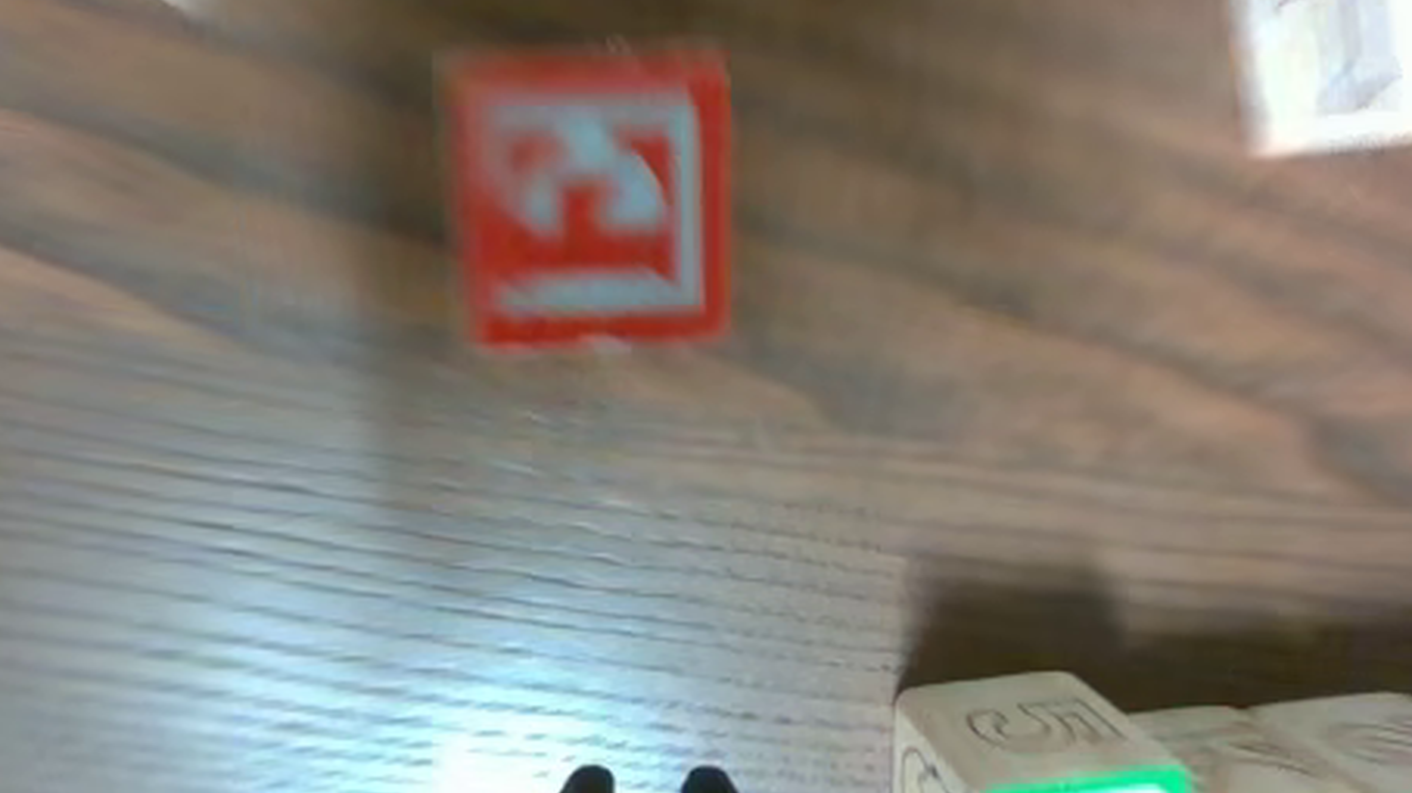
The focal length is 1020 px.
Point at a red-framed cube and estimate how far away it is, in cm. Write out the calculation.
Location: (586, 125)
Opposite edges: (456, 202), (726, 193)
Size in pixels = sqrt((726 - 456)^2 + (202 - 193)^2) = 270 px
Physical size: about 2.9 cm
Depth = focal length * physical size / size in pixels = 1020 * 2.9 / 270 = 11.0 cm
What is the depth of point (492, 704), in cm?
15.1
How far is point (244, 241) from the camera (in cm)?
13.2
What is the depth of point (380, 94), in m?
0.131
